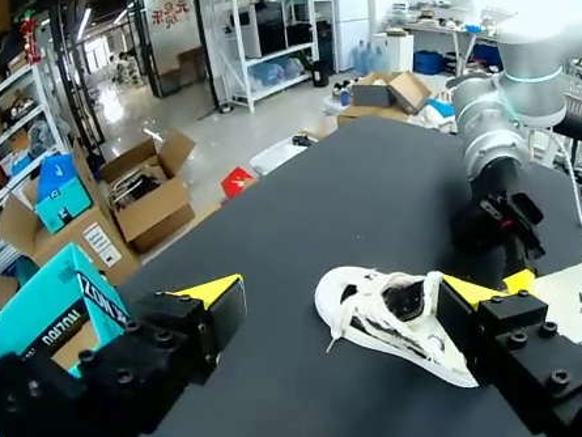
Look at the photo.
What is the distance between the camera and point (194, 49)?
Point (194, 49) sits about 291.5 centimeters away.
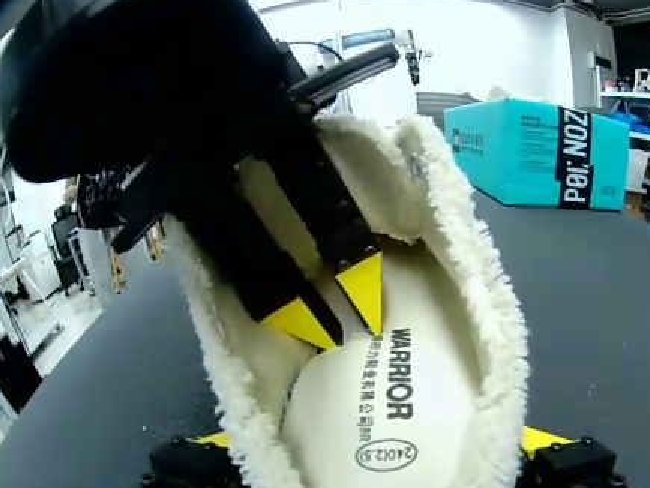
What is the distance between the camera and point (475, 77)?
Point (475, 77) sits about 278.4 centimeters away.
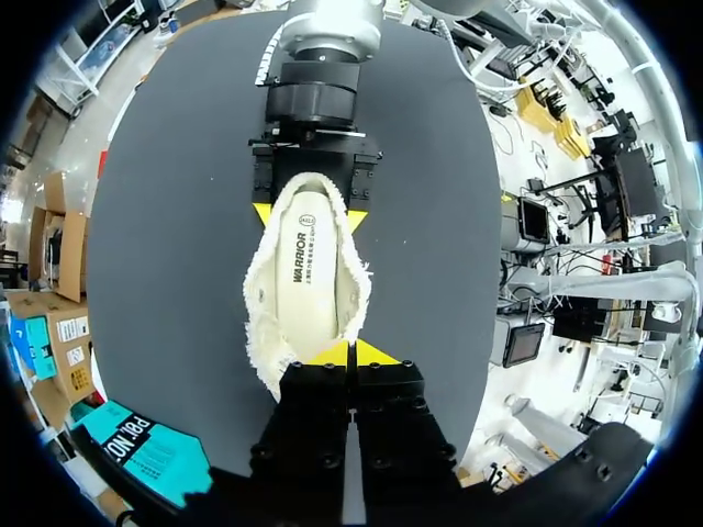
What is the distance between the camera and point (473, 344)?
Point (473, 344) sits about 29.2 centimeters away.
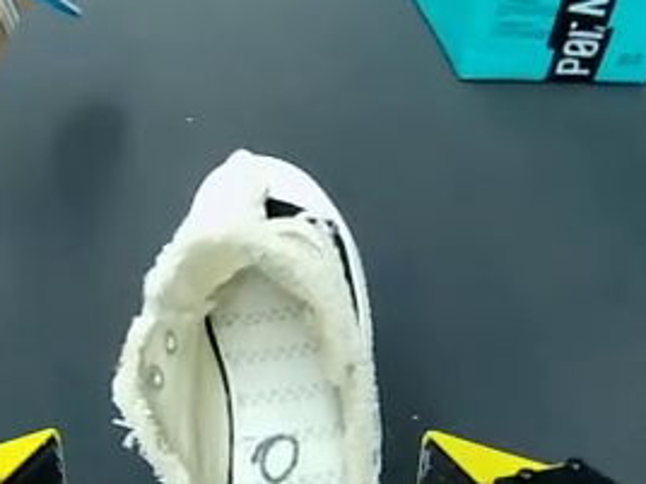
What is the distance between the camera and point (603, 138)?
Point (603, 138) sits about 38.5 centimeters away.
